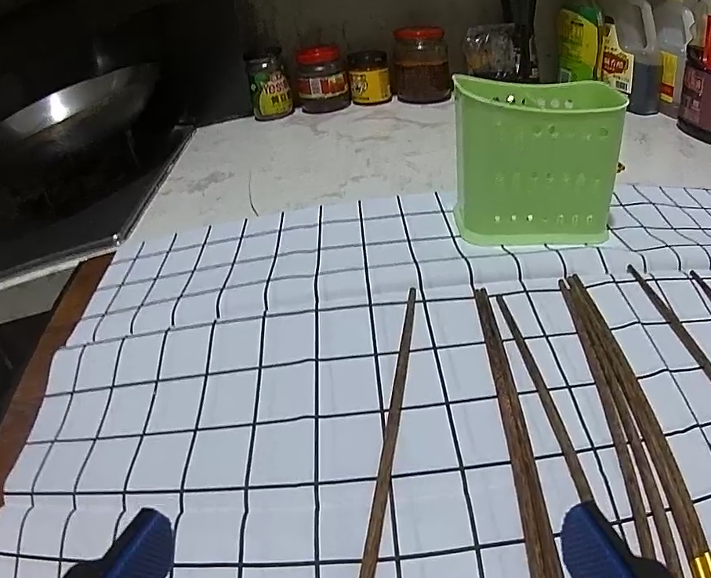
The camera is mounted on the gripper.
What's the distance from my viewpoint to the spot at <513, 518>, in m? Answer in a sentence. The depth of the spot at <513, 518> is 0.213 m.
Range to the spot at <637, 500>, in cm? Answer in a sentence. In camera coordinates, the spot at <637, 500> has a depth of 20.5 cm.
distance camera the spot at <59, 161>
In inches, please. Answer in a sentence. The spot at <59, 161> appears at a camera distance of 22.3 in.
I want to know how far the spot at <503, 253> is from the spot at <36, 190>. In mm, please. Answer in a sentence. The distance of the spot at <503, 253> from the spot at <36, 190> is about 644 mm.
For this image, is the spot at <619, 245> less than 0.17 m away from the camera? no
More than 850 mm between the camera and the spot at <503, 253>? no
